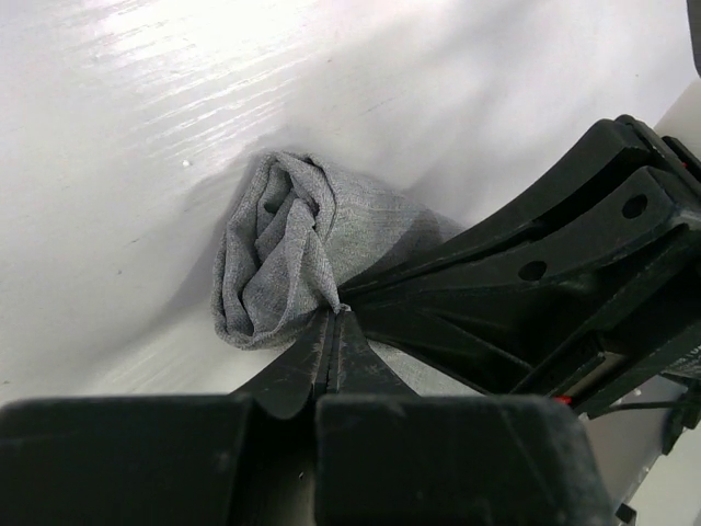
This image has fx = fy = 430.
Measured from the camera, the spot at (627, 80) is 316 mm away.
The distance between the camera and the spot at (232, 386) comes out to 181 mm.
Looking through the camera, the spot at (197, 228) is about 151 mm away.
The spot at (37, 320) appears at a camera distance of 129 mm.
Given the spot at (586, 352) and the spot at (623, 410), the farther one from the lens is the spot at (623, 410).
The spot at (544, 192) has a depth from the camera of 148 mm.
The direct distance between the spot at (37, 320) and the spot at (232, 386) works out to 77 mm.
